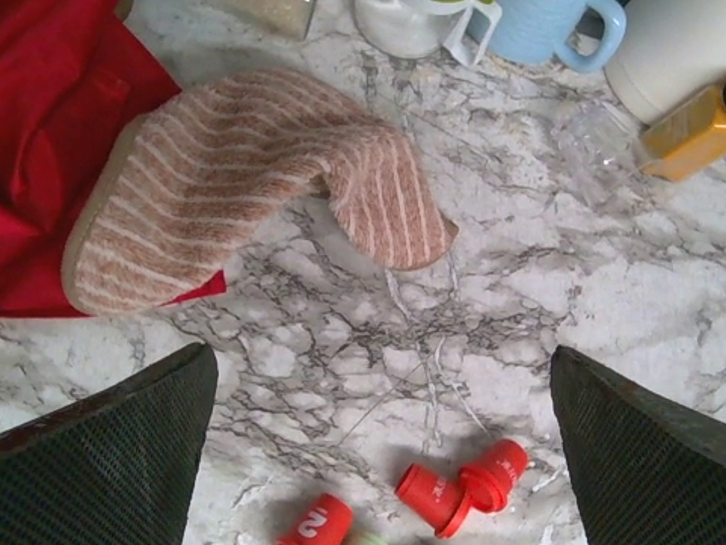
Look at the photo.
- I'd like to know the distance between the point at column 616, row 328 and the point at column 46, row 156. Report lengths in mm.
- 413 mm
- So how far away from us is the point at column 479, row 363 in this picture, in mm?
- 419 mm
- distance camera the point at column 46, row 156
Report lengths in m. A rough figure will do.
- 0.34 m
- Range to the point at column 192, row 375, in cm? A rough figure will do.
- 13 cm
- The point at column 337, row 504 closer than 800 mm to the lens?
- yep
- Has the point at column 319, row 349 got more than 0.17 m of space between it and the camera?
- yep
